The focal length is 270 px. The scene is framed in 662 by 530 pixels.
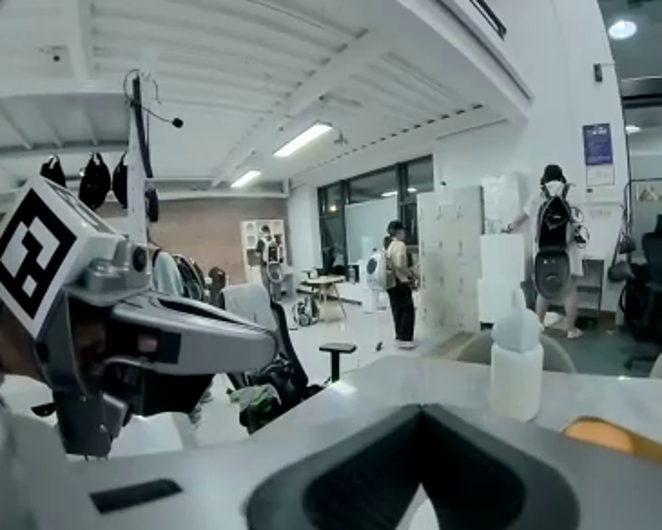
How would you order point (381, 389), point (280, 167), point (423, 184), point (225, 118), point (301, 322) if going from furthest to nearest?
1. point (280, 167)
2. point (301, 322)
3. point (423, 184)
4. point (225, 118)
5. point (381, 389)

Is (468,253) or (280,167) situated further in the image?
(280,167)

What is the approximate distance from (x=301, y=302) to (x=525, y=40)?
4804 mm

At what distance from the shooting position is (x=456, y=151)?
3.100 metres

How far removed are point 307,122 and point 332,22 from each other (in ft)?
5.429

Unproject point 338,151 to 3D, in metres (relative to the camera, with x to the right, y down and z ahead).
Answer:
(0.057, -1.856, 4.427)

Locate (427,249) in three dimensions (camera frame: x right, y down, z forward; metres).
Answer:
(1.153, -0.195, 3.186)

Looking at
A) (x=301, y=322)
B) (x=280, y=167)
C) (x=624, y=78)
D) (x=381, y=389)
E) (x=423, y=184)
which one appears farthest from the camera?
(x=280, y=167)

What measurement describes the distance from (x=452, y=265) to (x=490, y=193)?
3.079 ft

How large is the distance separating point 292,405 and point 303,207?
4.223 m

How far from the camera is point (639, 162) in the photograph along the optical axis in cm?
148.7

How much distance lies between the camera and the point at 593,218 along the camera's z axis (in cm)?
182.9

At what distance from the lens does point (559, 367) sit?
0.415 meters

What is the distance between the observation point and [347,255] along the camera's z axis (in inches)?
190.12

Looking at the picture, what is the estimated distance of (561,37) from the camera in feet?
5.895

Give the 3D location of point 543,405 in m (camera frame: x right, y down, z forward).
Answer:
(0.344, 0.248, 0.338)

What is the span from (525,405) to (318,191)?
5133 mm

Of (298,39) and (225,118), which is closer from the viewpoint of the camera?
(298,39)

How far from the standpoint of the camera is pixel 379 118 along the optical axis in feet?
10.744

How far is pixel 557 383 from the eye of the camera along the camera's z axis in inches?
14.78

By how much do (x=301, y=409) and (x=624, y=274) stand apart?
288.1cm

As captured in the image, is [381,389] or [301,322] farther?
[301,322]

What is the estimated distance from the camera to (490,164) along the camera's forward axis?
8.960ft
